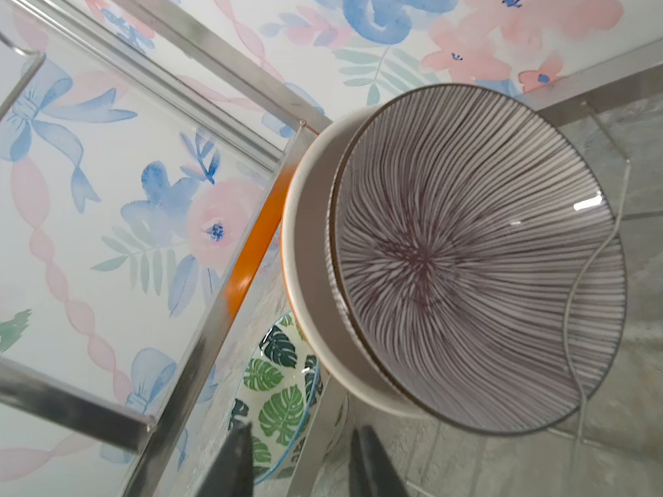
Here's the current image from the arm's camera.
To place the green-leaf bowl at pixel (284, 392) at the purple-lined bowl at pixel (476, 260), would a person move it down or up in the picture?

Up

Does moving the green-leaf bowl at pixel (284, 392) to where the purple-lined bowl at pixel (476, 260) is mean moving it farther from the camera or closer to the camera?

Closer

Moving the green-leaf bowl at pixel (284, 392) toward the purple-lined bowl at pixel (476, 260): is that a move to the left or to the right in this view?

Right

